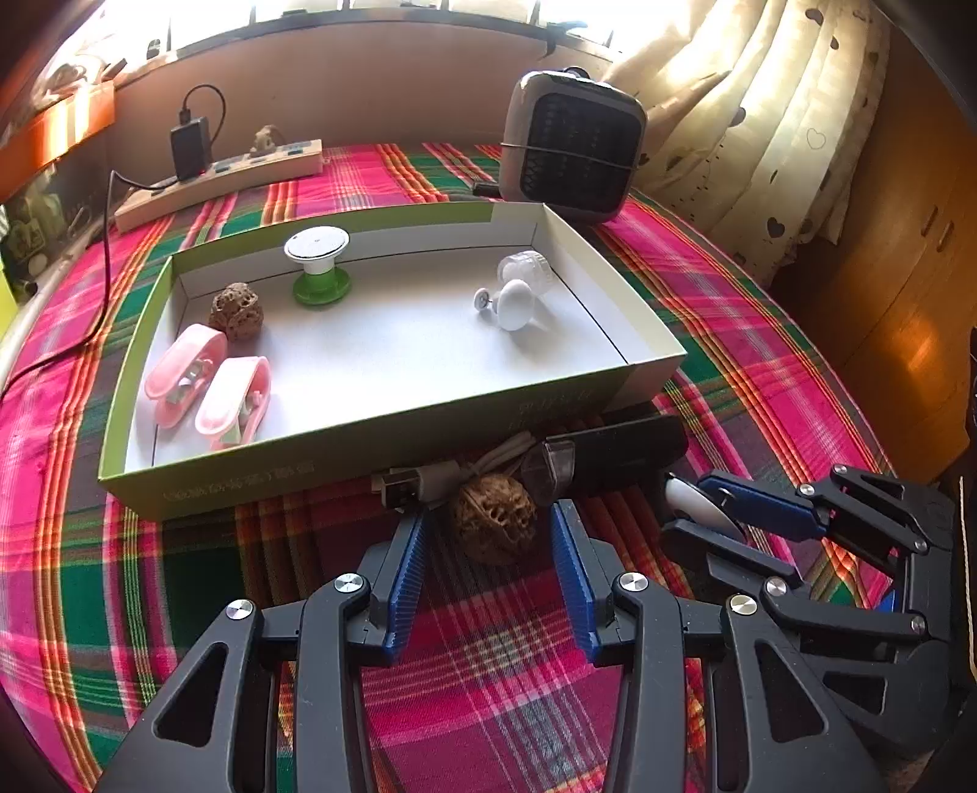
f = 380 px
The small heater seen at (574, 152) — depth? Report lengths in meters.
0.241 meters
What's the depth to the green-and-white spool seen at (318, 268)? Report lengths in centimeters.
16.7 centimeters
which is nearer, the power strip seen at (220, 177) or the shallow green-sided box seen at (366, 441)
the shallow green-sided box
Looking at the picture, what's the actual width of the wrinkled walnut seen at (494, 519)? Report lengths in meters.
0.026 meters
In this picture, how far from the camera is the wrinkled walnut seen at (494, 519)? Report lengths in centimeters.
10.7 centimeters
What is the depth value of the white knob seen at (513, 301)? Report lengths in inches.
6.9 inches
